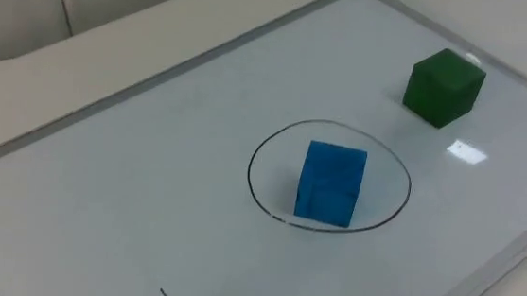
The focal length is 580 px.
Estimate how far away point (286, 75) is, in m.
0.63
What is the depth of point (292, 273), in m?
0.47
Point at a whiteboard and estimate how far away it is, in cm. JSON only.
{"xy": [112, 233], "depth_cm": 49.8}
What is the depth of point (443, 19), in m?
0.71
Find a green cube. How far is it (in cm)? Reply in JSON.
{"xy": [444, 87], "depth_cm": 55.0}
